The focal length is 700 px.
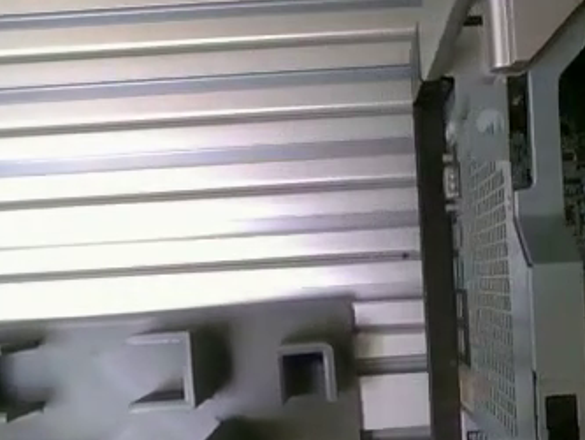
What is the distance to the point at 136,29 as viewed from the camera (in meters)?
0.403

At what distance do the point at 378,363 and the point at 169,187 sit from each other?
150 mm

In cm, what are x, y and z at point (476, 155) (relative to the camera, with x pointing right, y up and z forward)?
(7.5, 2.6, 28.0)

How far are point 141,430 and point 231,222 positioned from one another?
12.3 centimetres

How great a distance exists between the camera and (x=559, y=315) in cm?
20.1

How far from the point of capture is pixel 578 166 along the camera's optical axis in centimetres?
35.1

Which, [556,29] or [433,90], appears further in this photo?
[433,90]

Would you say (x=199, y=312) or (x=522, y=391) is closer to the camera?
(x=522, y=391)

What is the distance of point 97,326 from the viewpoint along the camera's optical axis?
1.256 feet

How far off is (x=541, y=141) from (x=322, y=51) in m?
0.194

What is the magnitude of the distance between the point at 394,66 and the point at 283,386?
18.3 cm

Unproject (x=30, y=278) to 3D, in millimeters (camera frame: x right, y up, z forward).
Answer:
(-144, -33, 395)

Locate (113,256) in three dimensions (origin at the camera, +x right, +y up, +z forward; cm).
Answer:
(-9.8, -2.1, 39.2)

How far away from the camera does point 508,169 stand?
22.3cm

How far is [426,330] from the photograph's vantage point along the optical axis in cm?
36.1

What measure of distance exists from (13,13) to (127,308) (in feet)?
0.573

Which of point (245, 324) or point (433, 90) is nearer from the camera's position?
point (433, 90)

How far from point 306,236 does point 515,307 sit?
0.576ft

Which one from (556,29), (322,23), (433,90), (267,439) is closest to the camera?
(556,29)

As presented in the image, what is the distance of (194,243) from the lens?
38.9 centimetres

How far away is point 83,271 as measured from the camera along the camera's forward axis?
0.393m

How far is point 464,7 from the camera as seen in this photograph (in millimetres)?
240

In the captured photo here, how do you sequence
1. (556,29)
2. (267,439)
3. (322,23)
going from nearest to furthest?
(556,29) → (267,439) → (322,23)
